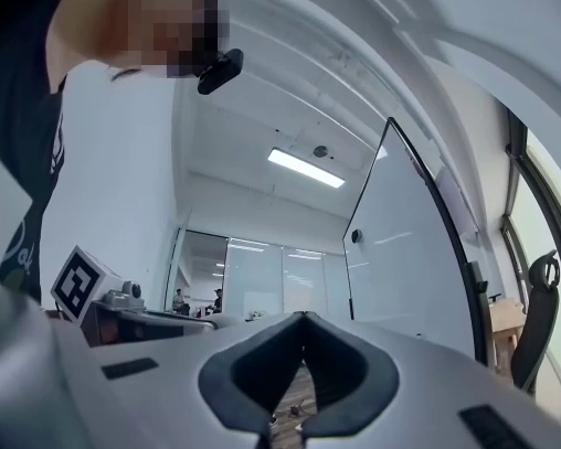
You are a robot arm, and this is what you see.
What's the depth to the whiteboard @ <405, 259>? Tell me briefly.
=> Close to 1.6 ft.
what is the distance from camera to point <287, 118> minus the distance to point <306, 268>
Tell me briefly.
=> I'd say -4.4 ft.
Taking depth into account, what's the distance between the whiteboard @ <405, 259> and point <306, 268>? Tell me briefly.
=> I get 10.1 ft.
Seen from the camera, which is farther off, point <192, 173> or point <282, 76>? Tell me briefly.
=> Point <192, 173> is further.
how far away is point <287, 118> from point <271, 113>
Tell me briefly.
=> Approximately 0.8 ft.
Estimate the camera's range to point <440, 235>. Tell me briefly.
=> The depth is 1.0 ft.
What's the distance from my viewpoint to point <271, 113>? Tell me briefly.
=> Its depth is about 6.8 ft.
